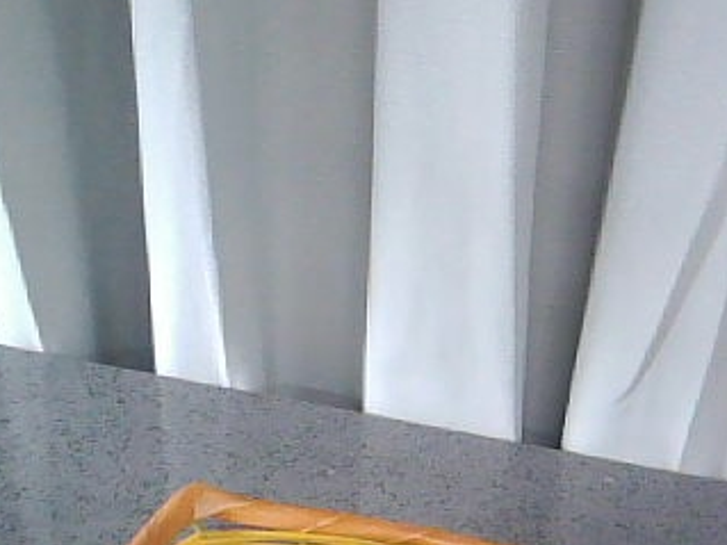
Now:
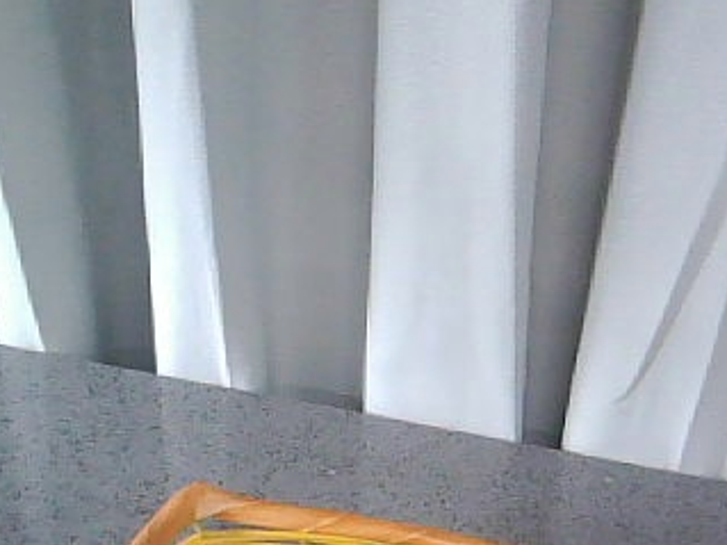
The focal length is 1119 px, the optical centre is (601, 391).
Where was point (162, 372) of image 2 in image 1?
[162, 372]
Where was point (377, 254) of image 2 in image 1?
[376, 254]
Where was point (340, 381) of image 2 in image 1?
[339, 381]
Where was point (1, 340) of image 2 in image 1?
[0, 341]
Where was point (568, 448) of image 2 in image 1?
[568, 448]
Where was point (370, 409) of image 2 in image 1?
[369, 409]
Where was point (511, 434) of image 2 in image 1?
[511, 434]
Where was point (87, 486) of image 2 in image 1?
[86, 487]
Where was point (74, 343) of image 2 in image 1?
[72, 343]
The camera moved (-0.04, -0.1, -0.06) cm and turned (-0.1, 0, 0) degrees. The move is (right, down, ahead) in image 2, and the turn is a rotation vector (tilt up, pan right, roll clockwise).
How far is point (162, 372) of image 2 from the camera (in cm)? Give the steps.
Same point in image 1: (162, 372)
Lens distortion: small
With the camera's turn undone = (162, 372) rotated by (0.1, 0, 0) degrees = (162, 370)
Parallax in y = 370 − 372 = -2 px, too small to triangulate
Estimated depth ≈ 72.9 cm
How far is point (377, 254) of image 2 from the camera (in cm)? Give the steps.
Same point in image 1: (376, 254)
Lens distortion: small
With the camera's turn undone = (376, 254) rotated by (0.1, 0, 0) degrees = (376, 252)
Parallax in y = 252 − 254 = -2 px, too small to triangulate
Estimated depth ≈ 66.1 cm
